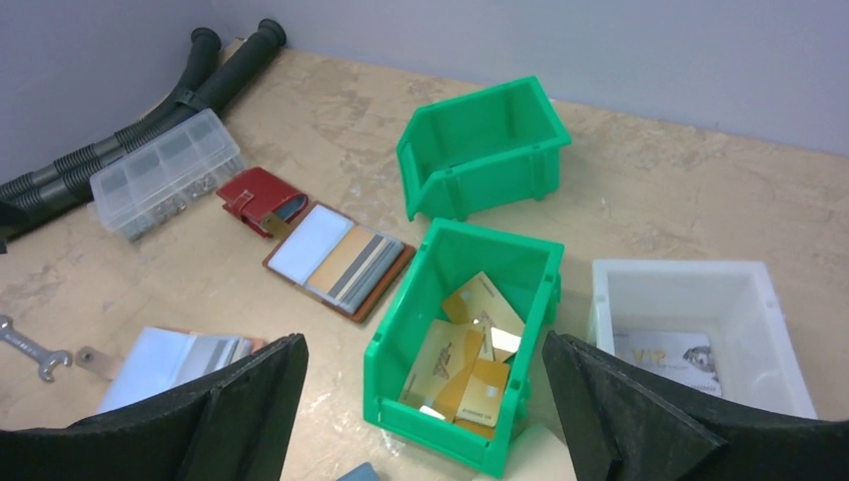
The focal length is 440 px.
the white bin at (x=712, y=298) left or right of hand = right
